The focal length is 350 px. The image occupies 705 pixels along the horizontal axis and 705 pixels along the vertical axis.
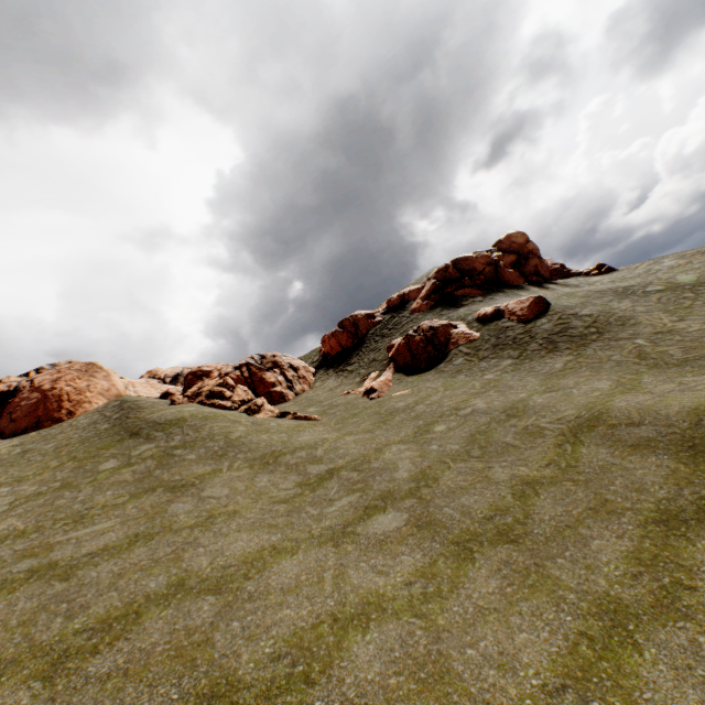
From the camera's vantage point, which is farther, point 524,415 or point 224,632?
point 524,415

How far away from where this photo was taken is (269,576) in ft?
28.1

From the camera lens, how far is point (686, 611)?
6.03 metres

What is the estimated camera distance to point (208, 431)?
1884cm

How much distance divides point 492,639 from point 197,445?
49.3 feet

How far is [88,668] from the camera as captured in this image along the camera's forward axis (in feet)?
22.0

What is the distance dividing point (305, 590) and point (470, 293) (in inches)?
1183

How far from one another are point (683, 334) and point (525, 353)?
279 inches

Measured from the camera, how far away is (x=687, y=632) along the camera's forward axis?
5711 millimetres

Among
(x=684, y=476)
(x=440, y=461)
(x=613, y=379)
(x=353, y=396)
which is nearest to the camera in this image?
(x=684, y=476)

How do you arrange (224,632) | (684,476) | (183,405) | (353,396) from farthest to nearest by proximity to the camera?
1. (353,396)
2. (183,405)
3. (684,476)
4. (224,632)

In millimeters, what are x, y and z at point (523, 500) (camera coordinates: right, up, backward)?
(4776, -4131, -9828)

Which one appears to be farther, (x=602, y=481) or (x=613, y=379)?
(x=613, y=379)

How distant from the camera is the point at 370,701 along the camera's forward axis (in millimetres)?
5527

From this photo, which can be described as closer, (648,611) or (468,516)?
(648,611)

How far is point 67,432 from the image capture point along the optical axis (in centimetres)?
2258

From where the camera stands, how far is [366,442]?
53.9 feet

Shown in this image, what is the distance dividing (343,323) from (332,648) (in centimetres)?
3607

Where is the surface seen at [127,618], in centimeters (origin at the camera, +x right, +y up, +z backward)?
(-495, -585, -775)

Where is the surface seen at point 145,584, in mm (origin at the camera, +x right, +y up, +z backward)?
(-5118, -5746, -8734)

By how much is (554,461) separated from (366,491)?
6201 millimetres

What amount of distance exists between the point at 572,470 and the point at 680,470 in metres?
2.42

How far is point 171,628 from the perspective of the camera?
24.1 feet
